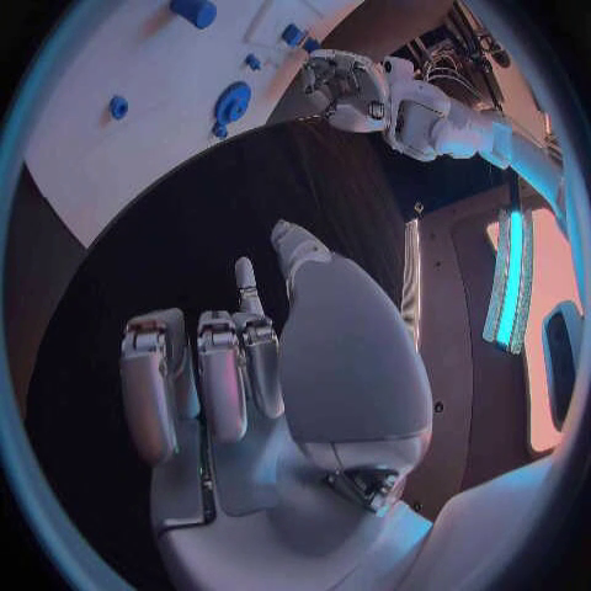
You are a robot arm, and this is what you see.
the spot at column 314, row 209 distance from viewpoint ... 0.887 m
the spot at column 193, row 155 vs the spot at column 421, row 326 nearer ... the spot at column 193, row 155
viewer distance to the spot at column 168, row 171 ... 0.184 m
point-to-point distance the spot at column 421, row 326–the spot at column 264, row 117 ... 1.777 m
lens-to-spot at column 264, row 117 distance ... 0.278 m
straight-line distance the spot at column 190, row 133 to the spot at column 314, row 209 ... 0.802 m
